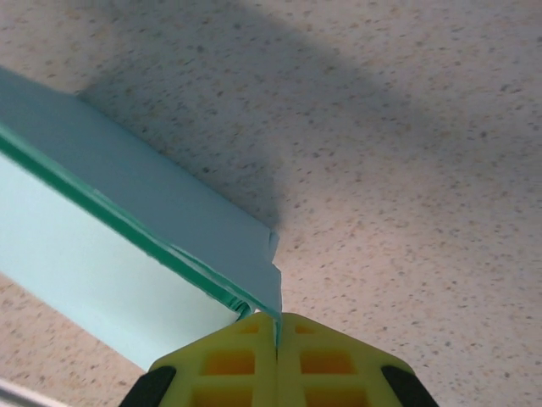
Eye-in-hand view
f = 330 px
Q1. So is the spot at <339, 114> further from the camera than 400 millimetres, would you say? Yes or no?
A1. no

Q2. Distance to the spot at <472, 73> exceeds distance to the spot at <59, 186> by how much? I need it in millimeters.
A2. 109 millimetres

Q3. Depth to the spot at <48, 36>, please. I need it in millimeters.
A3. 201 millimetres

